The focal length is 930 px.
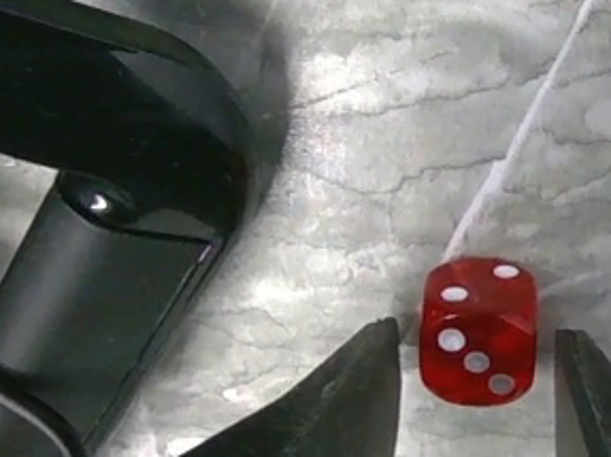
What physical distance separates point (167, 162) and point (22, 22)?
0.03 meters

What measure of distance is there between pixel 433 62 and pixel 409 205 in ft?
0.08

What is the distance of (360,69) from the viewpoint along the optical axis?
13.8cm

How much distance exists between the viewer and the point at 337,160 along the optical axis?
0.14 metres

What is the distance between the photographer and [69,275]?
0.453 feet

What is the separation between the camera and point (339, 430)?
0.10 meters

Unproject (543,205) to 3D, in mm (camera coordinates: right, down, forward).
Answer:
(37, -4, 141)

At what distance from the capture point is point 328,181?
0.483 ft

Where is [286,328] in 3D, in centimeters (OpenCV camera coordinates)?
(-0.2, 1.7, 16.1)

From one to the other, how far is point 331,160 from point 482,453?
0.06 m

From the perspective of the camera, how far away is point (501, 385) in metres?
0.14

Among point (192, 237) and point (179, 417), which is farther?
point (179, 417)

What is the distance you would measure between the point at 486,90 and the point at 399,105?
13mm

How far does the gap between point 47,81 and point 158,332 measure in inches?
1.86

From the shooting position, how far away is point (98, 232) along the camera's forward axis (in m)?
0.13

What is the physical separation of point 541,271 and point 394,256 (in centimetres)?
2.4

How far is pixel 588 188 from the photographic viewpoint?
0.453 ft

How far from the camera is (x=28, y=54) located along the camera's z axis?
11.3 centimetres

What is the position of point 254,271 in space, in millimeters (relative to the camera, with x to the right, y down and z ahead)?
(-8, 7, 157)
